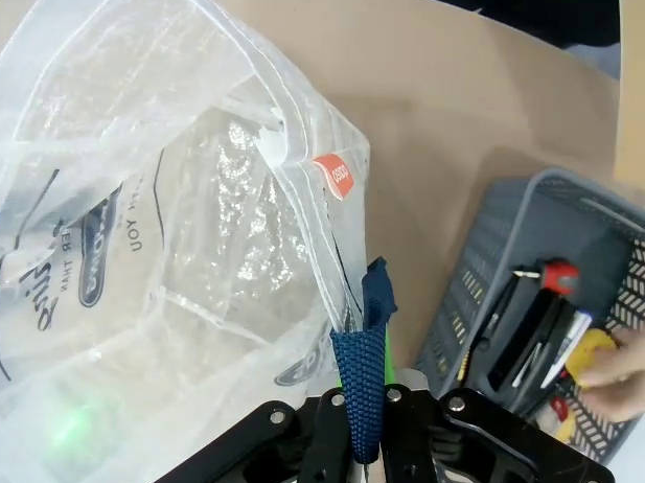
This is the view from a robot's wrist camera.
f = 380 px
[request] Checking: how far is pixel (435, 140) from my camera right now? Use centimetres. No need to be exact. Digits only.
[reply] 35
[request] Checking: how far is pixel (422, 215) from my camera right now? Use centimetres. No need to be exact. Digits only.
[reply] 37
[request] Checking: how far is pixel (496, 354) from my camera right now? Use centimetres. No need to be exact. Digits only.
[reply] 37
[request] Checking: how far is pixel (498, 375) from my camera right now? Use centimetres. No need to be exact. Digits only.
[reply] 36
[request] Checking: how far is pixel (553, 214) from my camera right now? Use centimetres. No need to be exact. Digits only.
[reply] 35
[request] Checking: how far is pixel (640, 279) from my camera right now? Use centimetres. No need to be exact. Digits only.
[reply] 32
